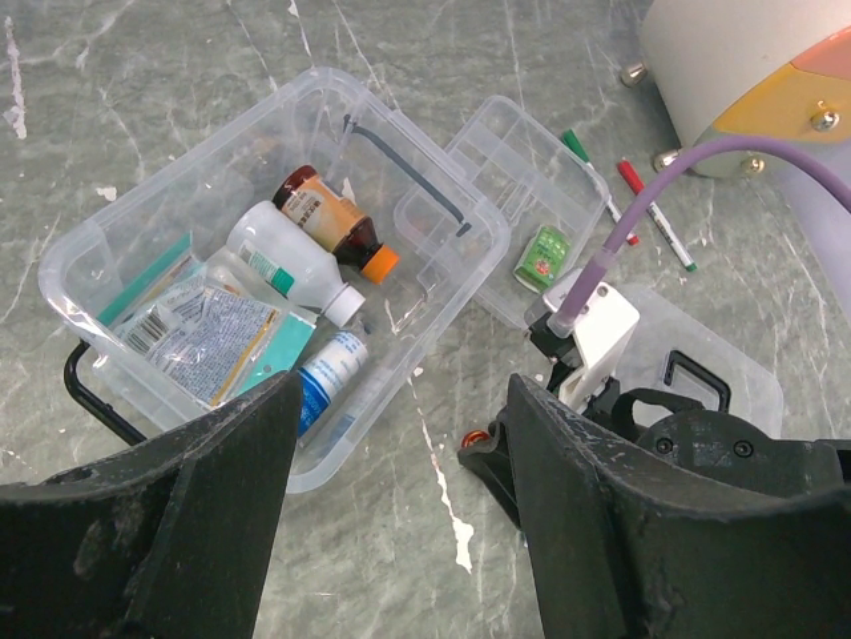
I'd like to know the width of the white bottle at pixel <270, 242>. A rough figure will do. Answer: A gripper closing on the white bottle at pixel <270, 242> needs an opening of about 4 cm.
Which of the white bottle at pixel <270, 242> or the green packet at pixel <536, 272> is the shorter distance from the camera? Answer: For the white bottle at pixel <270, 242> versus the green packet at pixel <536, 272>, closer to the camera is the white bottle.
How far is it from the green packet at pixel <536, 272> over to the white bottle at pixel <270, 242>? A rough figure will do. Answer: The actual distance between the green packet at pixel <536, 272> and the white bottle at pixel <270, 242> is close to 23 cm.
Measure longest side of the white bottle at pixel <270, 242>. A rough figure will do. Answer: In the real world, the longest dimension of the white bottle at pixel <270, 242> is about 10 cm.
